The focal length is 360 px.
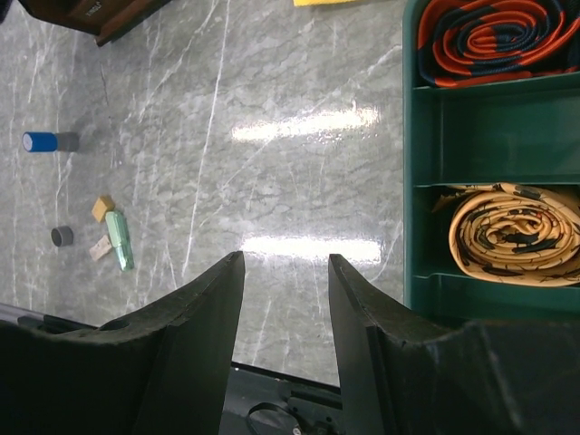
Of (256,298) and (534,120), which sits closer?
(534,120)

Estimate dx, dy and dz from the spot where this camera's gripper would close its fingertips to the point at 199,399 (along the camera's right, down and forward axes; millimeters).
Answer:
(-18, 27, -62)

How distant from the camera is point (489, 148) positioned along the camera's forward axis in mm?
265

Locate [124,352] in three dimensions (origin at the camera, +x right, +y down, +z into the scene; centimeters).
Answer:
(-2.5, 2.0, 5.0)

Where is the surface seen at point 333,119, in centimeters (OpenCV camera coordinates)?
(3.3, -8.8, 32.4)

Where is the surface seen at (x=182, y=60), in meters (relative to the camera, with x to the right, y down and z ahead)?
(-0.128, -0.174, 0.396)

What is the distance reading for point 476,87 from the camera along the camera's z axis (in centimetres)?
21.2

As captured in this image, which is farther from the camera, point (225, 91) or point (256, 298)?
point (256, 298)

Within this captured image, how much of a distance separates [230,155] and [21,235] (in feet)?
1.68

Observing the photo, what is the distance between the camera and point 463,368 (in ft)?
0.11

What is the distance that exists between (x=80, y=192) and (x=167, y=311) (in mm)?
539

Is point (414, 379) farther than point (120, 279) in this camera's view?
No

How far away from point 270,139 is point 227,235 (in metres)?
0.12

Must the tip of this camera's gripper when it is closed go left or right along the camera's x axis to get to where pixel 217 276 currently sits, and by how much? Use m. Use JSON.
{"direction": "left", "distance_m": 0.019}

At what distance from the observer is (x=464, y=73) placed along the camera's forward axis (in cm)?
21.6

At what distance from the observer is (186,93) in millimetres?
401

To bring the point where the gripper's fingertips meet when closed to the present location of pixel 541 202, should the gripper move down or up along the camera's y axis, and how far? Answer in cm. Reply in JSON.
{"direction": "up", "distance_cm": 2.6}

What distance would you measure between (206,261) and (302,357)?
0.518 ft

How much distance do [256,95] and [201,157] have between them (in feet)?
0.33

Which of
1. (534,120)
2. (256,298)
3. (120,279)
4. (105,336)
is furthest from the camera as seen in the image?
(120,279)

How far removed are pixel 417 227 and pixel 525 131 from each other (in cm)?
11.0

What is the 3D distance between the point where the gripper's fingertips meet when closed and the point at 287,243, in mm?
221

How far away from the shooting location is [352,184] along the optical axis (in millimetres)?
325

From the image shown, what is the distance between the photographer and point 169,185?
0.44 m

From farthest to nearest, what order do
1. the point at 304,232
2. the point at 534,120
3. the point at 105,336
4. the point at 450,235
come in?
the point at 304,232, the point at 534,120, the point at 450,235, the point at 105,336

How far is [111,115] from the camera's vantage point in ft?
1.53

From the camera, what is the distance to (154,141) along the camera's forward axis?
0.44 meters
